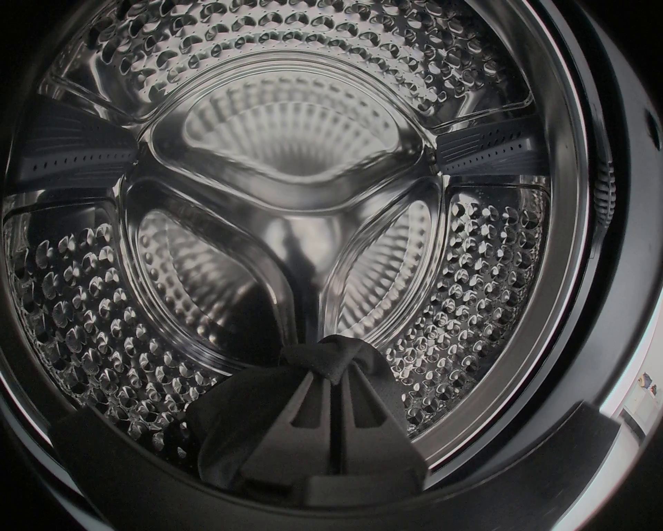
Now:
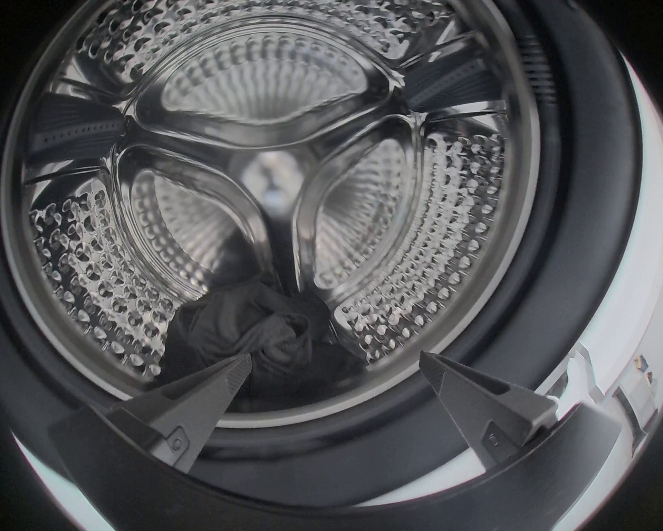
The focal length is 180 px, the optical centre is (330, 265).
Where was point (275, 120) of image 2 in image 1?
[309, 178]
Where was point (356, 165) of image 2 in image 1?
[386, 229]
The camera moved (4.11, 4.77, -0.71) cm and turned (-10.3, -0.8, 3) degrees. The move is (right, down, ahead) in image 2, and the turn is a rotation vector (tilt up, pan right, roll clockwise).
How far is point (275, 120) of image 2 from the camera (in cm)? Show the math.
Match in image 1: (309, 178)
Lens distortion: too large to triangulate
Estimated depth ≈ 17.6 cm
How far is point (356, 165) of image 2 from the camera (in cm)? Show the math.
Match in image 1: (386, 229)
Lens distortion: too large to triangulate
Estimated depth ≈ 24.2 cm
